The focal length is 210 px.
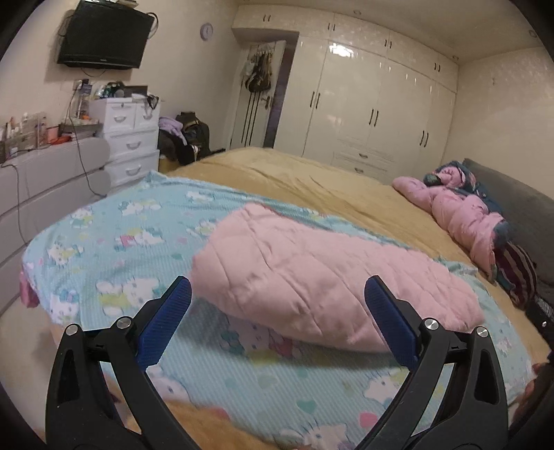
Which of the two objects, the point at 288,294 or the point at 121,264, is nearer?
the point at 288,294

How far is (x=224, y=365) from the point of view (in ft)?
0.780

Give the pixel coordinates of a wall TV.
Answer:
(104, 35)

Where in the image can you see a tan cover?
(312,177)

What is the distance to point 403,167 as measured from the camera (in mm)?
2495

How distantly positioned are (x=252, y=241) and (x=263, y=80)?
3.037m

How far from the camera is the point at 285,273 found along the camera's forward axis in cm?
29.4

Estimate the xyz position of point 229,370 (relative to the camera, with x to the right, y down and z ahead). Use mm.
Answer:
(-64, 204, 234)

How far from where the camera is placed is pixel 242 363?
0.814ft

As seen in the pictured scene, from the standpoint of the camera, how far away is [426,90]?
194.9 cm

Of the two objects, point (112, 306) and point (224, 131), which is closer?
point (112, 306)

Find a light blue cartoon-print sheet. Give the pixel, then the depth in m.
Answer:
(114, 239), 0.377 m

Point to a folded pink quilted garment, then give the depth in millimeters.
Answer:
(312, 273), 302 millimeters

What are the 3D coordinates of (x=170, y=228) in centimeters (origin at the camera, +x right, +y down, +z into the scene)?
(-25.8, 1.8, 47.1)

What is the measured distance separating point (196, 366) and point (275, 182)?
2.822 feet

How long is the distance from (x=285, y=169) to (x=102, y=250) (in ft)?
3.638

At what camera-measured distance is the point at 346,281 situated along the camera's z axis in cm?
30.9

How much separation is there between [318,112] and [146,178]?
7.793ft

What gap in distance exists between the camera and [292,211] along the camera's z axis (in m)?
0.699

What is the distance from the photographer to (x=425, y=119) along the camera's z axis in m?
2.136

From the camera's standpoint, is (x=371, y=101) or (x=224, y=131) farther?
(x=224, y=131)
